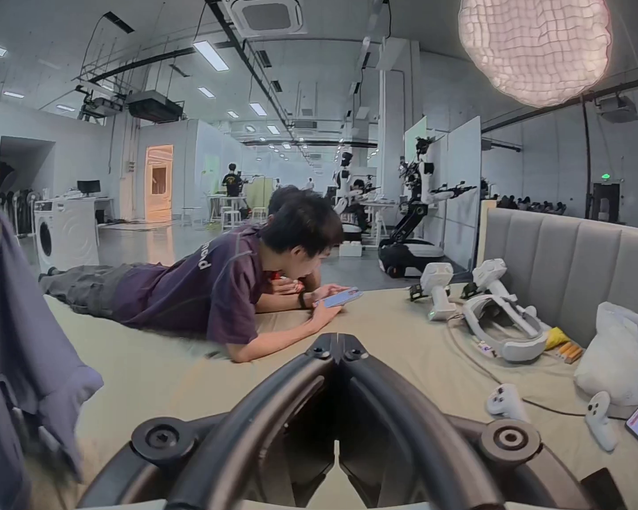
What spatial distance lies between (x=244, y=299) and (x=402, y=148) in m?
5.806

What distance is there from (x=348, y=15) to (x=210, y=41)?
3.069 meters

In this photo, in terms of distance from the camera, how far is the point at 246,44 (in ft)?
12.489

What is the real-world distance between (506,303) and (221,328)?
0.765m

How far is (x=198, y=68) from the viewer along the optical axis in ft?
16.637

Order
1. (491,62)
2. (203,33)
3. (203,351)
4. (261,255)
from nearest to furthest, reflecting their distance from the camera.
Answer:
(203,351) < (261,255) < (491,62) < (203,33)

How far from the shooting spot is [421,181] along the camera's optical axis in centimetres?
239.1

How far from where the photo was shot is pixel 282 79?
249.56 inches

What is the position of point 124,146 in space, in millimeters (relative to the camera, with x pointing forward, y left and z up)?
(5301, 5607, 2831)

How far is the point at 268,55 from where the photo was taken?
17.794ft

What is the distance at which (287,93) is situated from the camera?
6835mm

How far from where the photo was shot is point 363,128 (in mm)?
6734

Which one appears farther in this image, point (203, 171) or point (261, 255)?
point (203, 171)

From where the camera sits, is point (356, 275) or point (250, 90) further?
point (250, 90)

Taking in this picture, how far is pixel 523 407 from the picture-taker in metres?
0.305

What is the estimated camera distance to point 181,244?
410.7cm

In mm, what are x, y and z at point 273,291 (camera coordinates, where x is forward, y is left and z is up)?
(974, 180, -143)

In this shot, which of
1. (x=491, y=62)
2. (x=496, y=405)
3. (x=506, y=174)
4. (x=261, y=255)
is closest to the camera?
(x=496, y=405)

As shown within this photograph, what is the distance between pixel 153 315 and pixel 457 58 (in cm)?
817.9

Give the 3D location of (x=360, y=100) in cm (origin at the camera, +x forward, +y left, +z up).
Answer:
(623.4, -115.2, 443.3)

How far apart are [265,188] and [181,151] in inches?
107.07

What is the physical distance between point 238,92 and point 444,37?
19.234ft

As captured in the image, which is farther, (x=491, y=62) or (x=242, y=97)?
(x=242, y=97)
